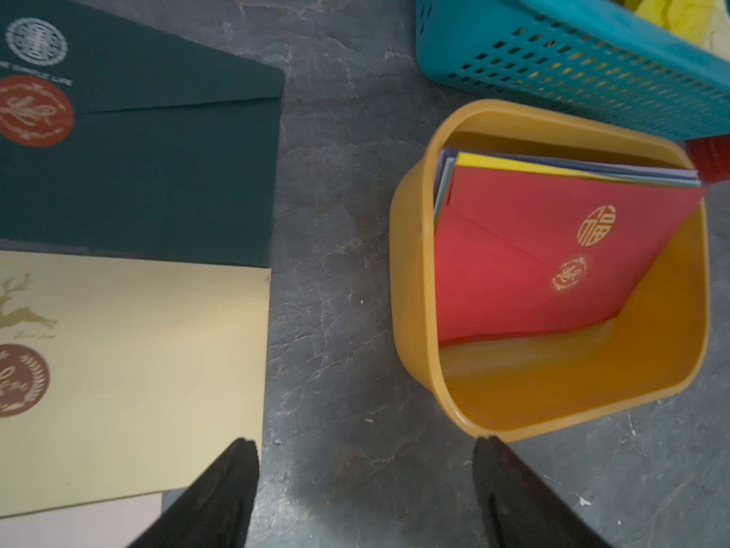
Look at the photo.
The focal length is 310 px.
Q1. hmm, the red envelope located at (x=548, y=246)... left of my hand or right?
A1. Right, I think.

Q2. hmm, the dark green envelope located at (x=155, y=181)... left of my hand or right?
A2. Left, I think.

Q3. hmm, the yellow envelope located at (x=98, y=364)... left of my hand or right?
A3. Left, I think.

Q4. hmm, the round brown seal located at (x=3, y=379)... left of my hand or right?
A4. Left, I think.

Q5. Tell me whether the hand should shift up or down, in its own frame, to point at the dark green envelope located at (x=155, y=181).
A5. Shift up.

